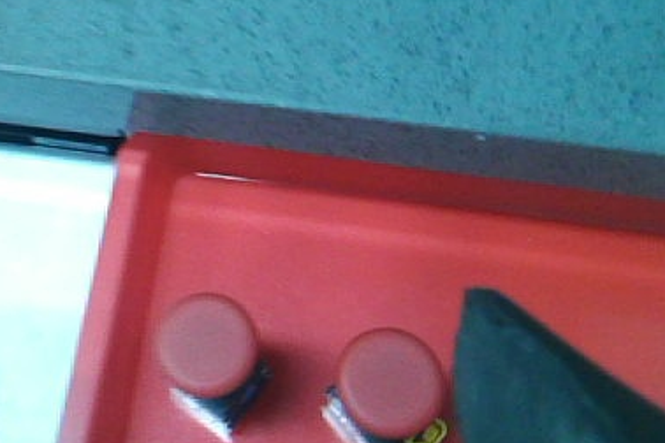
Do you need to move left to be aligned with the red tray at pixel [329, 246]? No
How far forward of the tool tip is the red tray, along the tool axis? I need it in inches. 10.6 inches
